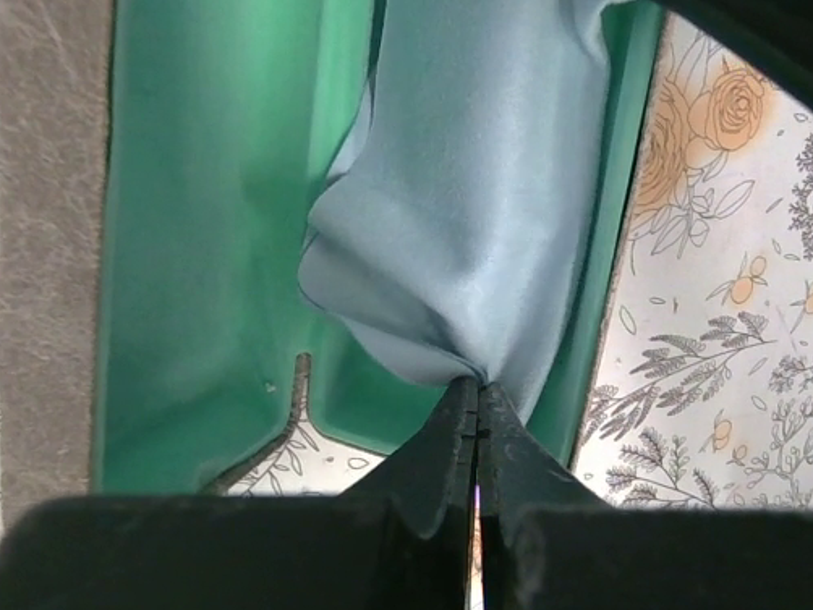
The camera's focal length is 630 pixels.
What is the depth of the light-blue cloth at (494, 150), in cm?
13.5
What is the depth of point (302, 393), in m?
0.160
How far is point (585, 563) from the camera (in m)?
0.032
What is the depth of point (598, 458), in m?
0.228
